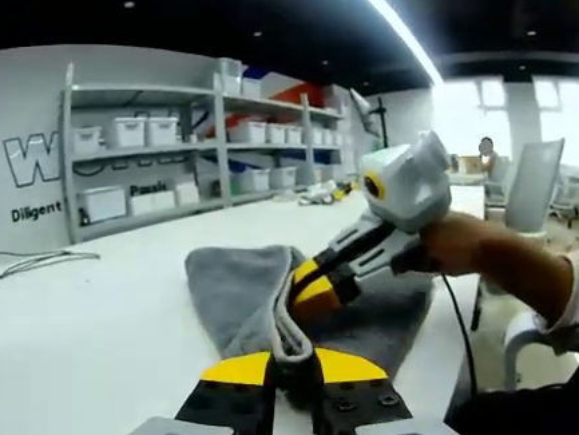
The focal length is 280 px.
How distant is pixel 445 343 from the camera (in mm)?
215

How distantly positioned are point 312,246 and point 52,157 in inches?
112.92

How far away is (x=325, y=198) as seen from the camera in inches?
49.23

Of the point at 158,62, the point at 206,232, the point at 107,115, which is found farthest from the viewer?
the point at 158,62

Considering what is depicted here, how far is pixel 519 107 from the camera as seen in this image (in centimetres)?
429.5

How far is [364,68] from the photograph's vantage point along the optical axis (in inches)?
190.11

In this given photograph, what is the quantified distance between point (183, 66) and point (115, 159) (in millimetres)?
1531

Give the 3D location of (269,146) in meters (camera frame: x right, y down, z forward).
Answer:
(-0.251, -0.885, 3.461)

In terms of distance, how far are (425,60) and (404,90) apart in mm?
2024

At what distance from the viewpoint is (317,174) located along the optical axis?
4472mm

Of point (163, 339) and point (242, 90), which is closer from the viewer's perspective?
point (163, 339)

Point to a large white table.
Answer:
(46, 363)

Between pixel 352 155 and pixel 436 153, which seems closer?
pixel 436 153

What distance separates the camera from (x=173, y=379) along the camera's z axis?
0.670ft

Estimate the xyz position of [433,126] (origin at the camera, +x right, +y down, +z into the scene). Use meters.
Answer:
(3.231, -2.067, 5.552)

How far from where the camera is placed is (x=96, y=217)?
2.14m

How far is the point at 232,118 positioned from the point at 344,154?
255.4 centimetres

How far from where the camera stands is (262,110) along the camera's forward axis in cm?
384.4
